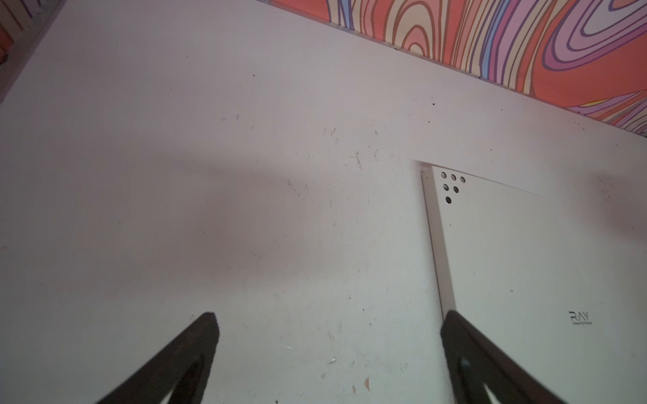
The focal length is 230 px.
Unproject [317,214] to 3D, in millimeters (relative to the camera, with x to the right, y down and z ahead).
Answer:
(-7, 15, 225)

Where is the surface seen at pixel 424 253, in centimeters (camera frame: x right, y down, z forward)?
(10.8, 5.6, 24.8)

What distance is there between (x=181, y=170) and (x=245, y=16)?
0.711 ft

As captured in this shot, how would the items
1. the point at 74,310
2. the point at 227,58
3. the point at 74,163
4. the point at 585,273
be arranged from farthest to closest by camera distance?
the point at 585,273
the point at 227,58
the point at 74,163
the point at 74,310

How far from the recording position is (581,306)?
28.9 cm

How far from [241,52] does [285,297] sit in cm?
26.0

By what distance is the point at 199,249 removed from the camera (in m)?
0.183

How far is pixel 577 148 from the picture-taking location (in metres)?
0.434

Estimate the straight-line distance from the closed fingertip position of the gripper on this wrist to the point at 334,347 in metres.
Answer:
0.115

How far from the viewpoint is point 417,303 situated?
0.224 m

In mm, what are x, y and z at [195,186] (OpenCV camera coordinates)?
(-114, -10, 199)

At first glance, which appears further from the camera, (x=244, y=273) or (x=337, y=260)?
(x=337, y=260)

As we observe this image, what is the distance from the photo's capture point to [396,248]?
0.239 m

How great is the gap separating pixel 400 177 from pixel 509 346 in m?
0.193

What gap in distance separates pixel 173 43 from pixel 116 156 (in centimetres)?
13.5

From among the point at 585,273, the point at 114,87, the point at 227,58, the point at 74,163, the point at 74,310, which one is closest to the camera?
the point at 74,310

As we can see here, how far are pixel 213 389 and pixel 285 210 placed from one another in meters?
0.133

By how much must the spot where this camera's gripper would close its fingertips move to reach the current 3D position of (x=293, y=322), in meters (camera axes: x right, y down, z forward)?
(-0.025, 0.044, 0.091)

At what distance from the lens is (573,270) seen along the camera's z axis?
12.11 inches

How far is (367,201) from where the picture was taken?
0.248 meters

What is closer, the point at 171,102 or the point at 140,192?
the point at 140,192

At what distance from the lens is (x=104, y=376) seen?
0.469 ft

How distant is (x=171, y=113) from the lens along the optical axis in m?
0.215

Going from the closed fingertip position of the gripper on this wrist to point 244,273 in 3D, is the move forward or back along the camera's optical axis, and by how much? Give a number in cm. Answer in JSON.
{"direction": "forward", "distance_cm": 9.3}

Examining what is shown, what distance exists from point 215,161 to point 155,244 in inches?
3.16

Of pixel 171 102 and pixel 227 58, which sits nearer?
pixel 171 102

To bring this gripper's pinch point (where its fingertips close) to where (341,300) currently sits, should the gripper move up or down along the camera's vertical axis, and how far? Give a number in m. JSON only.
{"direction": "down", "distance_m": 0.034}
